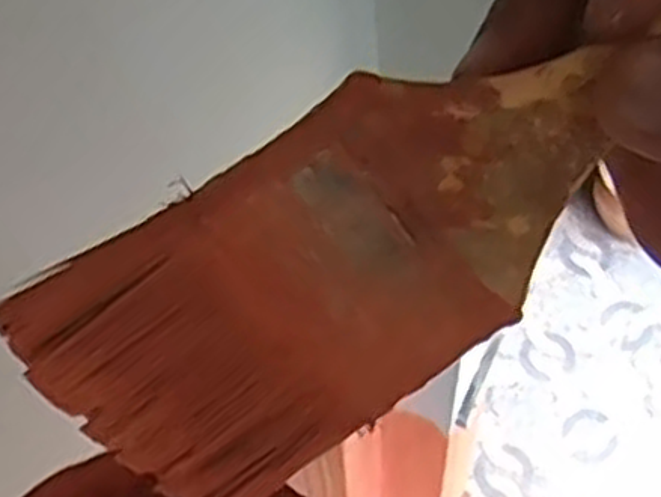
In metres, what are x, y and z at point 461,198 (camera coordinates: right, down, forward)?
(0.025, -0.010, 0.196)

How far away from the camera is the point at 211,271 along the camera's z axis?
189 millimetres

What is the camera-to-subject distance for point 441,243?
0.651 ft

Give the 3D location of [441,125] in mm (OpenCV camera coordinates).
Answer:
(20, -22, 188)

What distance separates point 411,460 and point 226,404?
180.0 centimetres

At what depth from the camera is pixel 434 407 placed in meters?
1.32

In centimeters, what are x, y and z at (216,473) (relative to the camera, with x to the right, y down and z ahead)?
(-2.2, 4.4, 20.8)

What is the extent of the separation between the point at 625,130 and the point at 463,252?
0.128ft

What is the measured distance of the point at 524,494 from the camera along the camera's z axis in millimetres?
2843

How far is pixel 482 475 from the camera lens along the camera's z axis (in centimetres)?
285.5

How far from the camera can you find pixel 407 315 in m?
0.20

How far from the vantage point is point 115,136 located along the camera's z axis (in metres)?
0.68

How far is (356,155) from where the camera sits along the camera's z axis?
186mm

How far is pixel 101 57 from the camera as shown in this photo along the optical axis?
25.88 inches

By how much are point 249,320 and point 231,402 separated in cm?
1.7
